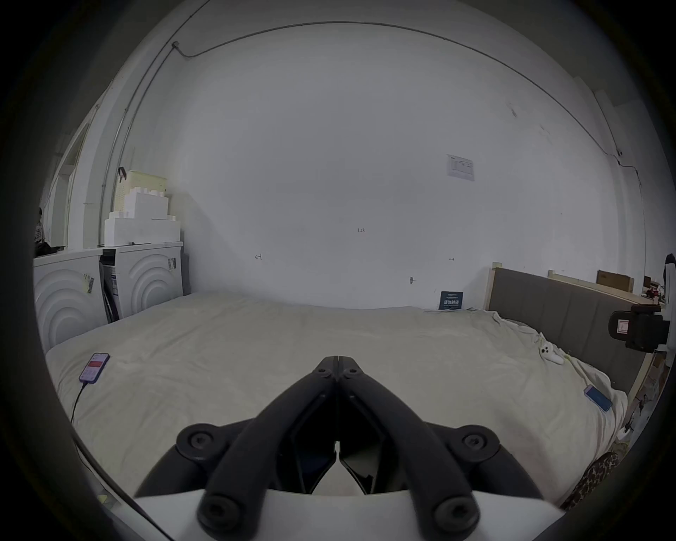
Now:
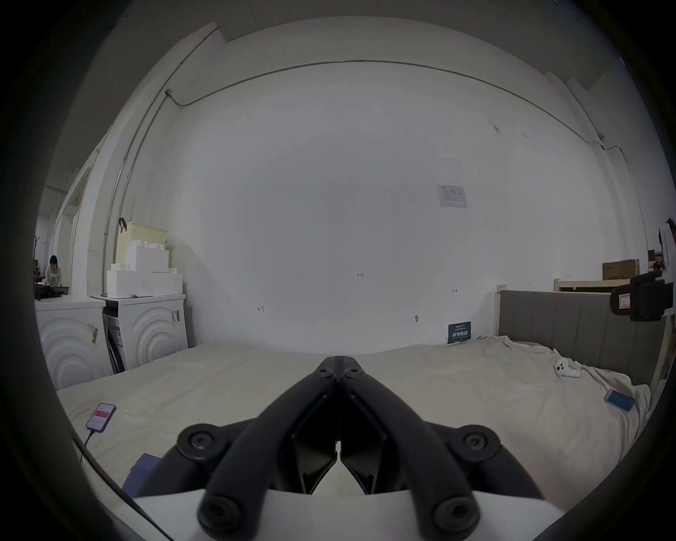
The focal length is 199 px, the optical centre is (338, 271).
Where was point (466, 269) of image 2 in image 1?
[465, 240]
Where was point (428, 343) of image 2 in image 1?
[420, 306]
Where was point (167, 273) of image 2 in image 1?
[165, 220]
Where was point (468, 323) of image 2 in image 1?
[460, 293]
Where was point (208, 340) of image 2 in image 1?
[204, 287]
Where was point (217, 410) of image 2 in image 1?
[211, 353]
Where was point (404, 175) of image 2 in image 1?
[415, 139]
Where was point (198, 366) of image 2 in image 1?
[193, 311]
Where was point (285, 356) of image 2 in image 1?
[280, 304]
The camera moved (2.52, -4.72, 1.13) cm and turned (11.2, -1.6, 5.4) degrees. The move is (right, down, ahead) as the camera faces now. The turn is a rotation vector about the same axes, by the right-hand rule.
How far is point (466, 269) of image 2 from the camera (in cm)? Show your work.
Same point in image 1: (465, 240)
Lens distortion: too large to triangulate
Depth by eye ≈ 113.7 cm
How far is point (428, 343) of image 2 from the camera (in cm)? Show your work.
Same point in image 1: (420, 306)
Lens distortion: too large to triangulate
Depth by eye ≈ 112.3 cm
